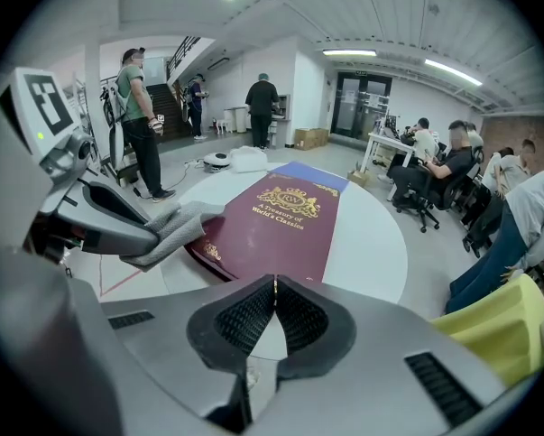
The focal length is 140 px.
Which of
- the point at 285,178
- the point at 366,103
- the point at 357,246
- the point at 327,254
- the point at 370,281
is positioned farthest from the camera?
the point at 366,103

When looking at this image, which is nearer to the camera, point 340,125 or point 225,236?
point 225,236

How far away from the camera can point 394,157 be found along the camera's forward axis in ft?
5.398

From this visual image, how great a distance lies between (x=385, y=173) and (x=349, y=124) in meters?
2.772

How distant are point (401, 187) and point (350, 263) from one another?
5.721 feet

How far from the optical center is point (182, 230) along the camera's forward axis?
0.139m

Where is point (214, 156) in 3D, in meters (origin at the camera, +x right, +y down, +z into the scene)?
(-0.871, -0.908, 1.850)

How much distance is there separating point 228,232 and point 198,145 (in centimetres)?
318.4

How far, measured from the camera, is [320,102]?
3.113m

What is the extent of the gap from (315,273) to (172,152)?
3.208 metres

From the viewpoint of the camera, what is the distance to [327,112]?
3630 millimetres

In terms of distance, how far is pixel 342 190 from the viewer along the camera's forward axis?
0.342 meters

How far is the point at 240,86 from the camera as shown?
2.977 m

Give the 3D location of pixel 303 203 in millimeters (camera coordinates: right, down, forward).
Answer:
(50, -23, 211)

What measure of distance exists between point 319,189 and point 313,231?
114mm

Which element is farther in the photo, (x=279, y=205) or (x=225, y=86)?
(x=225, y=86)

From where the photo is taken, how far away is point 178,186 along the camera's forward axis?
5.768 ft

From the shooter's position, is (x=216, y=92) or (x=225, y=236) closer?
(x=225, y=236)

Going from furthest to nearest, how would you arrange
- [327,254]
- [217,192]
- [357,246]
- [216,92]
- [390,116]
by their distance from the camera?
1. [216,92]
2. [390,116]
3. [217,192]
4. [357,246]
5. [327,254]

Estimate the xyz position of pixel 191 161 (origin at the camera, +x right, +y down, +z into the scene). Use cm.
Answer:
(-165.0, -113.7, 243.8)

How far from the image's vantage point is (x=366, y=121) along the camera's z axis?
3.264 meters

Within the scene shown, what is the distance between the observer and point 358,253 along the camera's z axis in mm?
201

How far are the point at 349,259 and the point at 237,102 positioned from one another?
4969 millimetres
